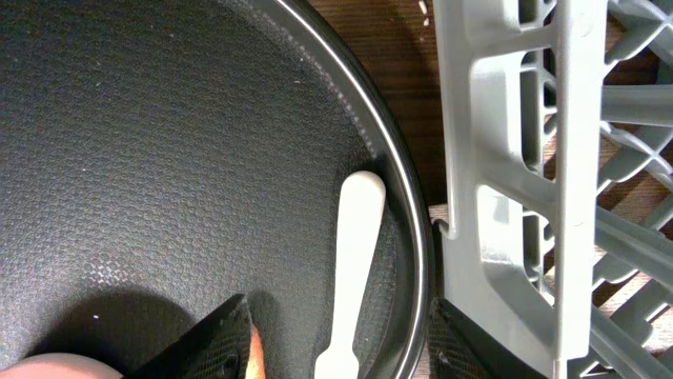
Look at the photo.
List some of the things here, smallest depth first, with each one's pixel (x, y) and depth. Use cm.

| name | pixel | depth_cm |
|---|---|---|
| gray plastic basket | [568, 284] | 8.2 |
| white plastic stick | [362, 203] | 17.4 |
| black round tray | [161, 163] | 17.8 |

